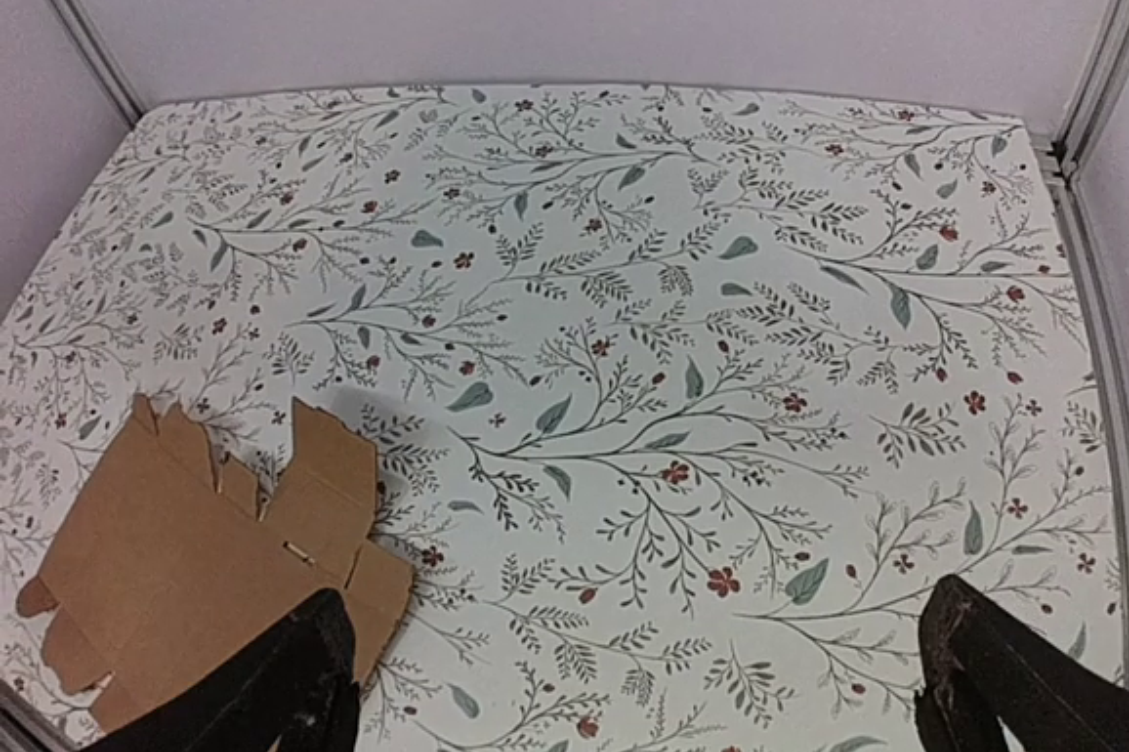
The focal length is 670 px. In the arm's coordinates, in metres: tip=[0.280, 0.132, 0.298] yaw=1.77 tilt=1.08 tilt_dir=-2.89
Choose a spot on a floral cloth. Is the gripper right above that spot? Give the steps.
Floral cloth: pixel (710, 368)
Where the gripper would land: (689, 692)
Error right in the image ≈ 0.025 m
Error up in the image ≈ 0.210 m
Image right, in the arm's axes = (cos(yaw), sin(yaw)) = (cos(1.77), sin(1.77)) = (-0.198, 0.980)
Image up, in the arm's axes = (-sin(yaw), cos(yaw)) = (-0.980, -0.198)
Move = error right × image right + error up × image up = 0.025 × (-0.198, 0.980) + 0.210 × (-0.980, -0.198) = (-0.211, -0.017) m
Goal = tip + move = (0.280, 0.132) + (-0.211, -0.017) = (0.069, 0.115) m
Length of the move = √((-0.211)² + (-0.017)²) = 0.212 m
Lined up (within 0.02 m)? 0.212 ≥ 0.02, so no
